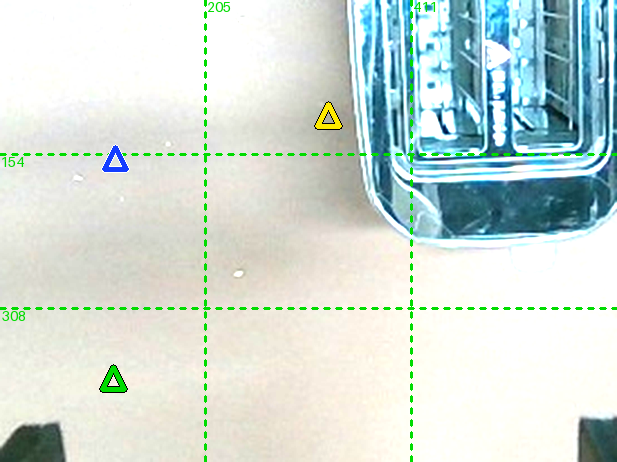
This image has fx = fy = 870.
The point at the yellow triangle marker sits 647mm from the camera.
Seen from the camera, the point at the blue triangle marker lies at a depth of 669mm.
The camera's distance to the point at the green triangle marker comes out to 720mm.
